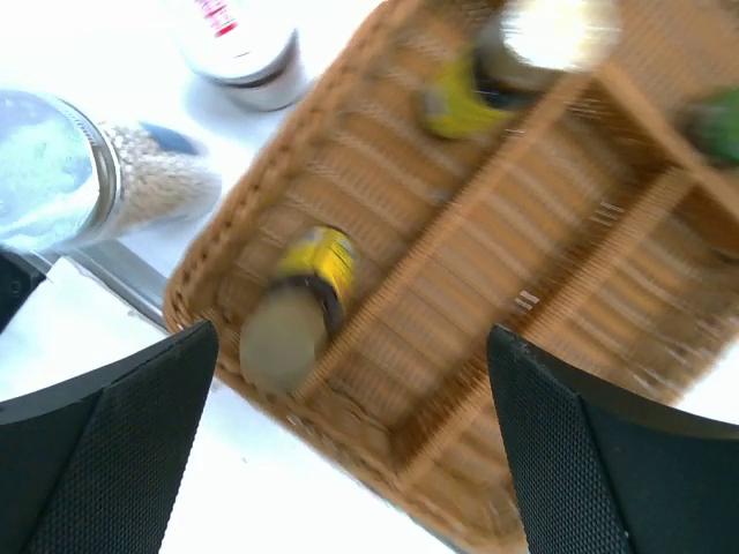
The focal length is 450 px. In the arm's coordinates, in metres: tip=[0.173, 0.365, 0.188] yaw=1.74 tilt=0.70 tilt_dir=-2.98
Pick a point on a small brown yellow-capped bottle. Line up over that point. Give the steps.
Small brown yellow-capped bottle: pixel (295, 321)
Spot straight below the gripper: (359, 264)
Error right in the picture ≈ -0.026 m
Error up in the picture ≈ -0.007 m
Picture right, in the arm's axes = (cos(yaw), sin(yaw)) = (cos(1.74), sin(1.74)) = (-0.168, 0.986)
Picture up, in the arm's axes = (-sin(yaw), cos(yaw)) = (-0.986, -0.168)
Move = error right · picture right + error up · picture up = -0.026 · (-0.168, 0.986) + (-0.007) · (-0.986, -0.168) = (0.011, -0.024) m
Target = tip + move = (0.173, 0.365) + (0.011, -0.024) = (0.184, 0.341) m
Length of the move = √(0.011² + (-0.024)²) = 0.026 m
Already lined up (within 0.02 m)? 0.026 ≥ 0.02, so no
